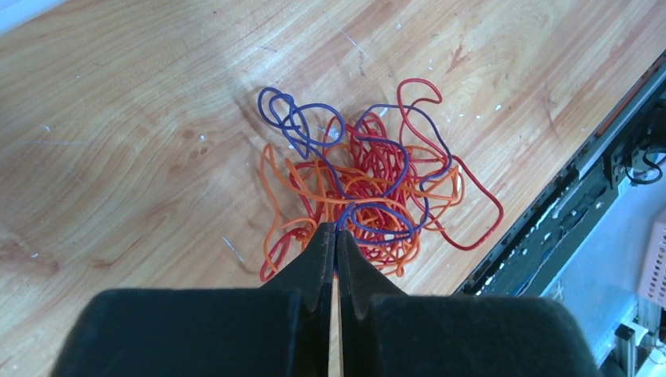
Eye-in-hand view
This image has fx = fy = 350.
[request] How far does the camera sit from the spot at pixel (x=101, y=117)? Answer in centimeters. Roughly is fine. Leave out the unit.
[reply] 16
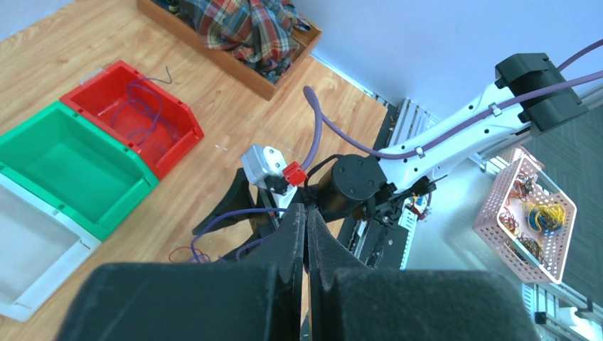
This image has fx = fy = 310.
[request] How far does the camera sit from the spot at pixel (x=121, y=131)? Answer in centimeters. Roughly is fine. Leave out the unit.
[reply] 54
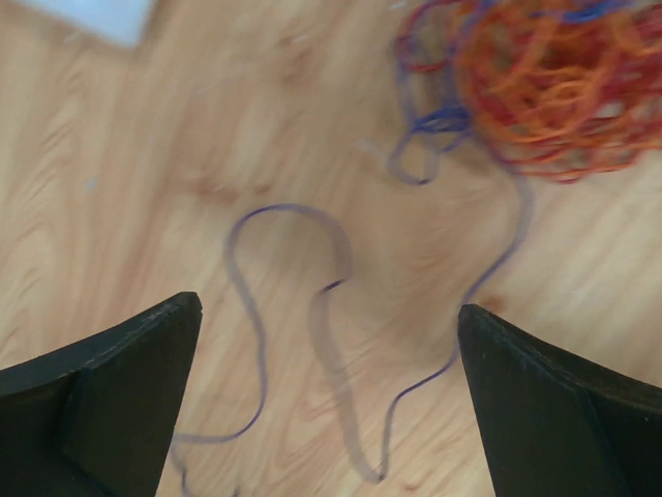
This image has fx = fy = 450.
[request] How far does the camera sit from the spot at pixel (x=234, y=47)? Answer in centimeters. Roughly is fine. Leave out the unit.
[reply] 24
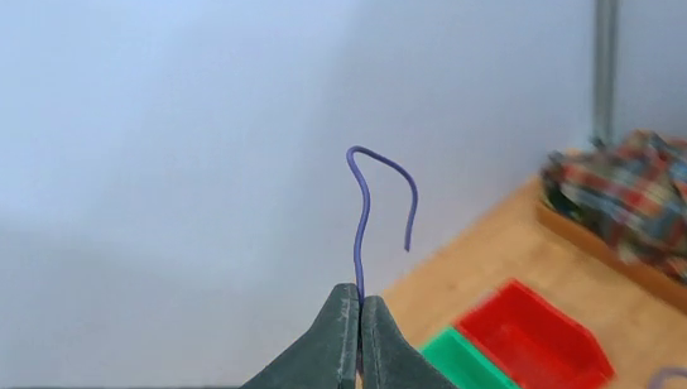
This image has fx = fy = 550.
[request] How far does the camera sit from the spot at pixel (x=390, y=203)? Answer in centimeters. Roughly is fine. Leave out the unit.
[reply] 86
